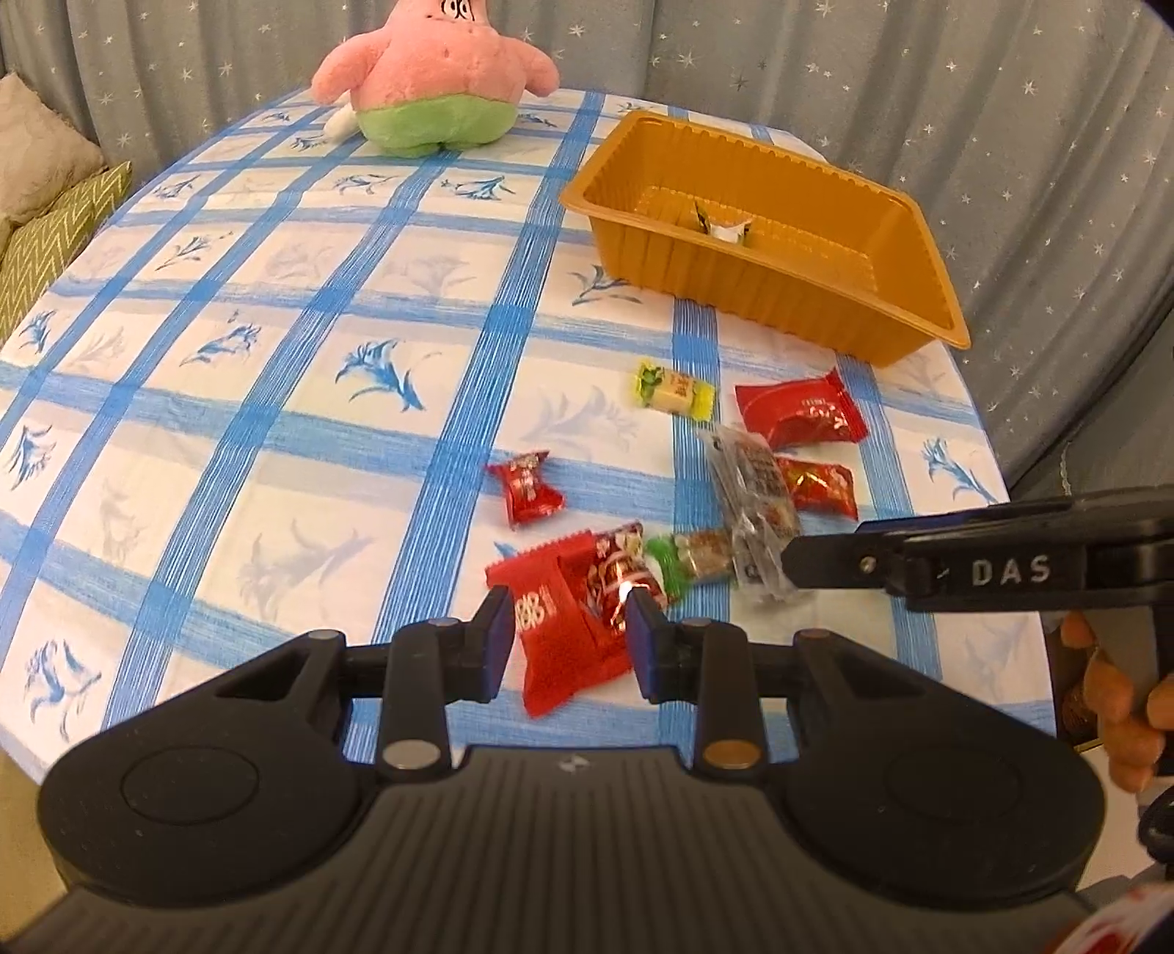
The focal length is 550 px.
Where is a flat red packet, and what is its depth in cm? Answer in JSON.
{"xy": [558, 632], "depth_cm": 19.1}
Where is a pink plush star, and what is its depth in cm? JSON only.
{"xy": [434, 81], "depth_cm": 38.1}
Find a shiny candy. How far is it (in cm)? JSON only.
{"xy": [613, 573], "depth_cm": 21.8}
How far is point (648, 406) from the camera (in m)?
0.29
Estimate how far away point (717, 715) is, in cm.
6.9
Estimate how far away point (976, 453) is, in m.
0.30
